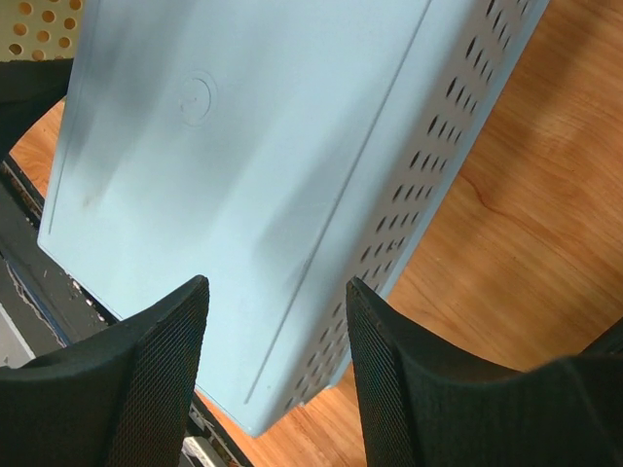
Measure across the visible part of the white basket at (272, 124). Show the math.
Actual size: about 20.7 cm
Edge pixels: (80, 47), (424, 230)
Size in the image = sqrt((424 - 80)^2 + (230 - 47)^2) = 390 px
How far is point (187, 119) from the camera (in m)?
0.191
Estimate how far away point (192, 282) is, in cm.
13.4
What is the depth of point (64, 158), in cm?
24.0
